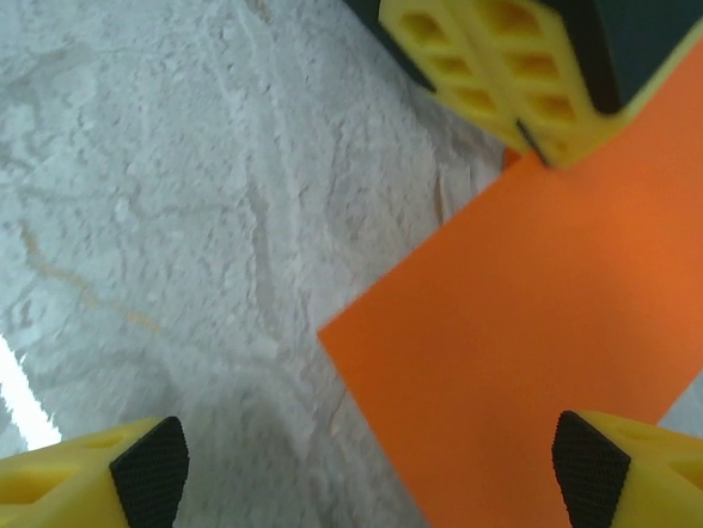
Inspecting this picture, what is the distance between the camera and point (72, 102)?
0.137m

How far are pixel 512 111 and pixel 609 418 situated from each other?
6.6 cm

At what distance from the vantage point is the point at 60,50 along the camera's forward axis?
0.141 metres

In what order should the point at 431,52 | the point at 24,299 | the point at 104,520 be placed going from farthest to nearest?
the point at 24,299 → the point at 431,52 → the point at 104,520

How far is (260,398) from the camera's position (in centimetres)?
12.5

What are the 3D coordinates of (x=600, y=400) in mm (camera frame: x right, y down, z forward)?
(71, 39, 131)

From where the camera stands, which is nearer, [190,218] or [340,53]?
[190,218]

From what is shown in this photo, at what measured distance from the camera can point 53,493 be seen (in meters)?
0.064

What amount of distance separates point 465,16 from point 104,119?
0.357 feet

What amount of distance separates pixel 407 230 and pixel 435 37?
0.061 meters

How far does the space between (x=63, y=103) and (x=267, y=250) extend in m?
0.073

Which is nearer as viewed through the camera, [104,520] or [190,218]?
[104,520]

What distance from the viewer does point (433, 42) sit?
95 mm

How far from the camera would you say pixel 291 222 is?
139 millimetres

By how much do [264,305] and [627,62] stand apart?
100mm

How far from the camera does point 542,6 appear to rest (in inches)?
2.65

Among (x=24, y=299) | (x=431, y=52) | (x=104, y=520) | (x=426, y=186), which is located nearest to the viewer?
(x=104, y=520)

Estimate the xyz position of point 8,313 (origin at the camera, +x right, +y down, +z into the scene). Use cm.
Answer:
(-8.7, 1.3, 12.1)

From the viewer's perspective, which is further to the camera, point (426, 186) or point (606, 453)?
point (426, 186)

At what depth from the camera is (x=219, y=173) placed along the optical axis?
139 mm

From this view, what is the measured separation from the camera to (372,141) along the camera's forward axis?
0.492 feet

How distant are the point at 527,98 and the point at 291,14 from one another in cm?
9.9

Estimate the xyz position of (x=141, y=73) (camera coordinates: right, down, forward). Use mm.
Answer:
(-64, -58, 143)
